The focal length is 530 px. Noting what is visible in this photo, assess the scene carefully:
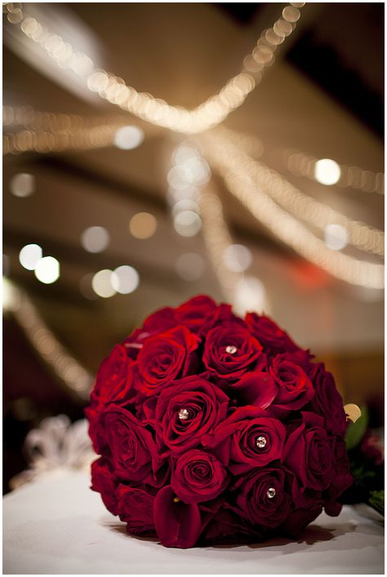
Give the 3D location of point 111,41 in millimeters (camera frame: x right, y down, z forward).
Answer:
(-287, -867, 1840)

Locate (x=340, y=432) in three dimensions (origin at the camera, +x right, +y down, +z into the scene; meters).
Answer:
(0.18, 0.17, 0.62)

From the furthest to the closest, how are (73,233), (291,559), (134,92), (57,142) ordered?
1. (73,233)
2. (57,142)
3. (134,92)
4. (291,559)

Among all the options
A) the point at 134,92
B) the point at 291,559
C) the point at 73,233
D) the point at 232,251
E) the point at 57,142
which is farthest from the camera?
the point at 232,251

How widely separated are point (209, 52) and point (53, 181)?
1.26 m

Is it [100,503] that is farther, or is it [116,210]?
[116,210]

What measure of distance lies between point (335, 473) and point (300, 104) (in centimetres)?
190

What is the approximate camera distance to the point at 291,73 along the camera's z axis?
6.42 ft

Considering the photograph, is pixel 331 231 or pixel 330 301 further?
pixel 330 301

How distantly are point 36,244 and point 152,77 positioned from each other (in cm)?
111

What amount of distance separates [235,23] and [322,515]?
1.55 meters

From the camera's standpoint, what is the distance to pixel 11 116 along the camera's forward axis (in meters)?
2.20

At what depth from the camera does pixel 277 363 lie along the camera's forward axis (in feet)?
2.04

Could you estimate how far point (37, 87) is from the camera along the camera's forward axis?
2082mm

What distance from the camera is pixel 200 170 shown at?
2814 millimetres

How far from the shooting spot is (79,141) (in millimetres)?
2438

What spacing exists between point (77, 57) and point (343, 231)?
162 centimetres

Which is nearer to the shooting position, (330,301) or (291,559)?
(291,559)

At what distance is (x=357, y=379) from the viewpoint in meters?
4.38

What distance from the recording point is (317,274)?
3.99 metres

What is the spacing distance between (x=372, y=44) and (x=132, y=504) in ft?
5.39

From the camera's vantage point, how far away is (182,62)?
195 centimetres

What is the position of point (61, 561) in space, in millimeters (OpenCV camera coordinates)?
(-141, 291, 561)
